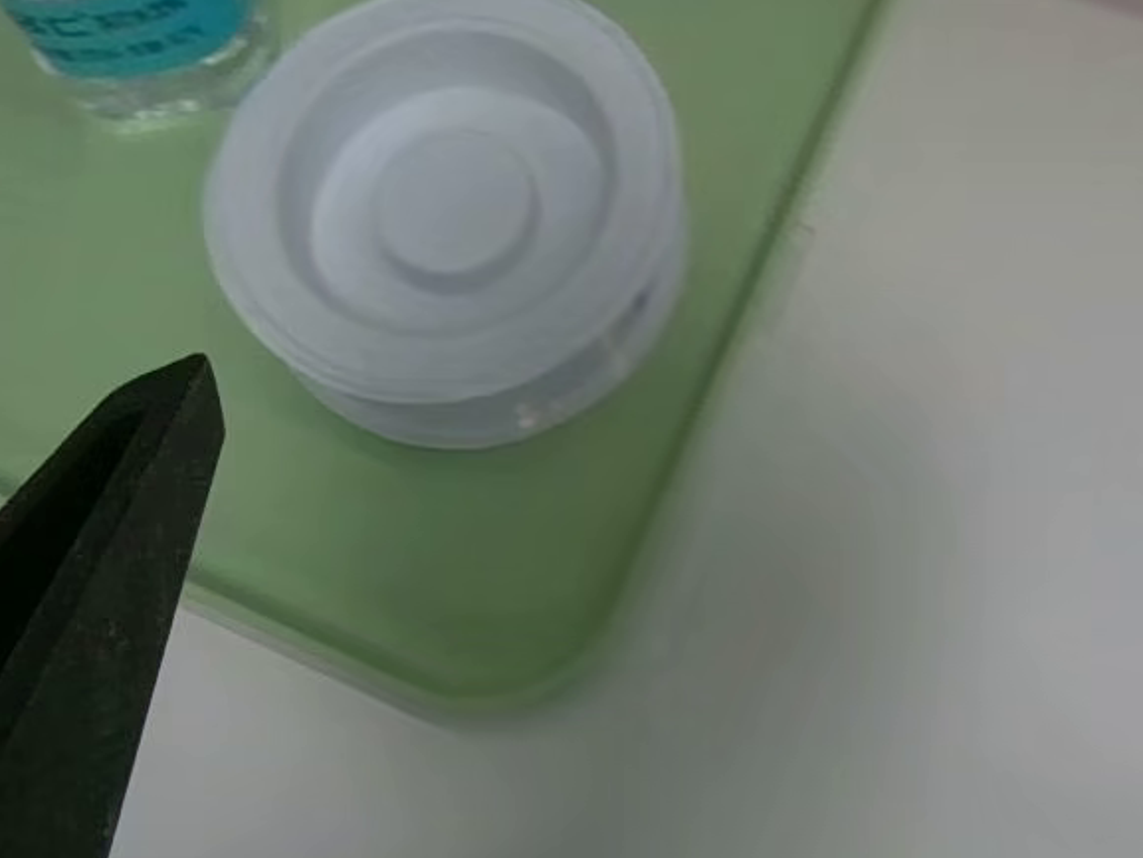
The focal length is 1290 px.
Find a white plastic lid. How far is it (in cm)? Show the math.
Pixel: (448, 242)
Edges: (298, 372), (630, 40)
Size in pixels = √((630 - 298)² + (372 - 40)²) = 470 px
True size ≈ 10.5 cm
Depth = focal length × true size / size in pixels = 1290 × 10.5 / 470 = 28.8 cm
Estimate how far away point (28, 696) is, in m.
0.078
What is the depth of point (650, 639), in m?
0.282
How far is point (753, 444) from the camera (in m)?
0.294
